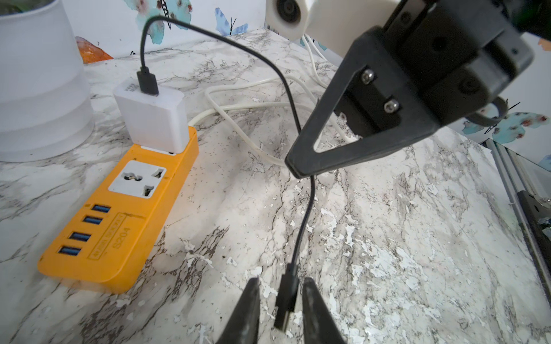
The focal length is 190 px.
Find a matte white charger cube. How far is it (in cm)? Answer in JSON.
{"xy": [155, 119], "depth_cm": 17.0}
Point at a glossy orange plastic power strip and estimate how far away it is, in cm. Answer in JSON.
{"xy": [125, 227], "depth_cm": 14.6}
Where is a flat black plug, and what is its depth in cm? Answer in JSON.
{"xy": [287, 294], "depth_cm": 9.0}
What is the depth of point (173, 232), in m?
0.182
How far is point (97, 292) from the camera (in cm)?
14.3
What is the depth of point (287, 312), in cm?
8.5
